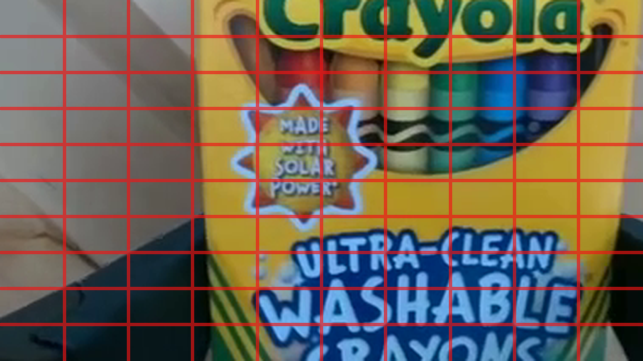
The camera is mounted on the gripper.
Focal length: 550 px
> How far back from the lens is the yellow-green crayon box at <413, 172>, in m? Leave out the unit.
0.086
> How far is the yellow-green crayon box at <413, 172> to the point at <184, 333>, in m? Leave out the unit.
0.044
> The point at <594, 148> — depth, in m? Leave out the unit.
0.087
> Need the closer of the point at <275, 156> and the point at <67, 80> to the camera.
point at <275, 156>
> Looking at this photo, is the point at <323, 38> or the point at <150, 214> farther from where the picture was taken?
point at <150, 214>
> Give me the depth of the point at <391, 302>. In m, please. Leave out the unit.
0.091
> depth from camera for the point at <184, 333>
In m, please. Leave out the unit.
0.090
